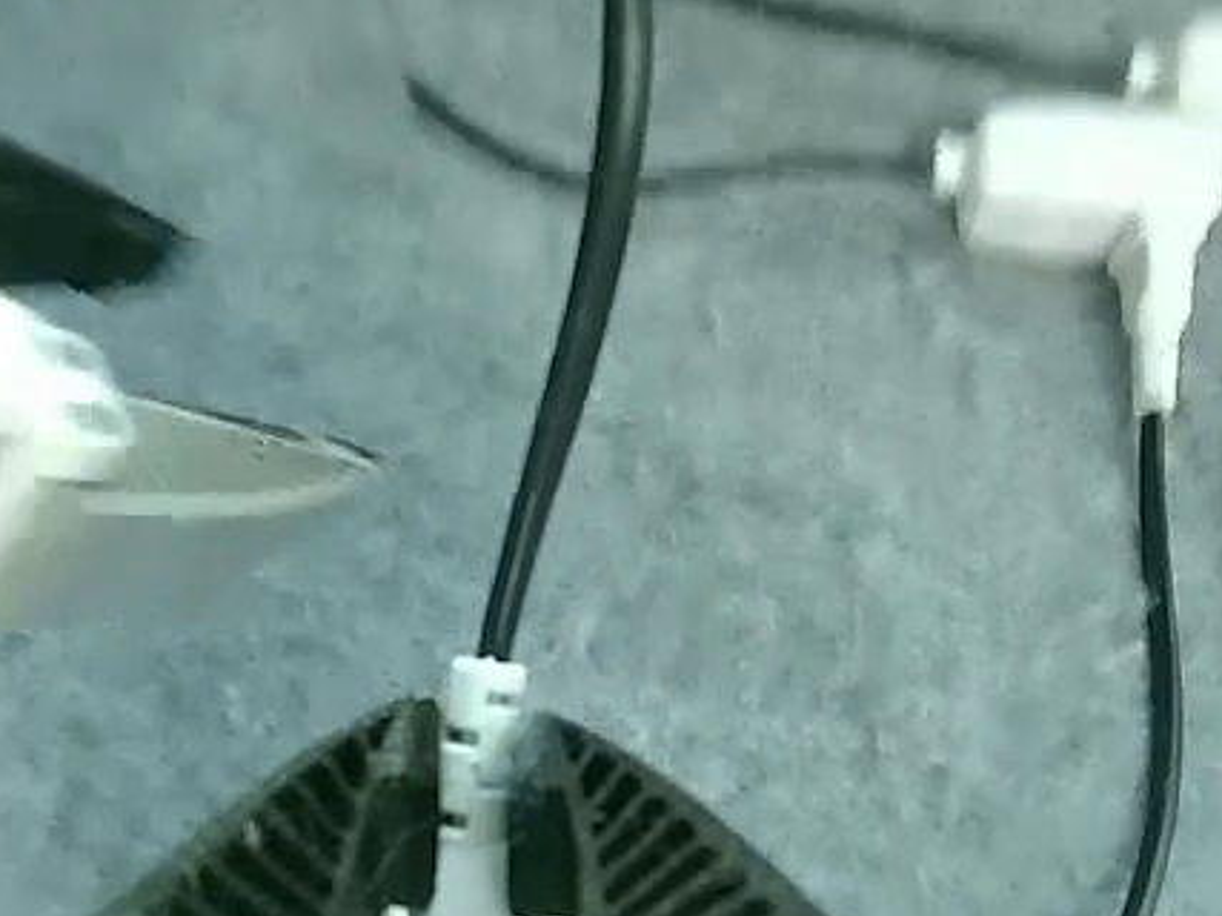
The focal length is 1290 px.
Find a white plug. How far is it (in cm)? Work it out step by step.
Position in the image: (1063, 178)
Endpoints: (958, 215), (1192, 271)
Apparent size = sqrt((1192 - 958)^2 + (271 - 215)^2) = 241 px
Actual size ≈ 4.7 cm
Distance = focal length * actual size / apparent size = 1290 * 4.7 / 241 = 25.2 cm
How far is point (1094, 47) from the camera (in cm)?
30.2
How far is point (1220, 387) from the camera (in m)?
0.27
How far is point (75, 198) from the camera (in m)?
0.19
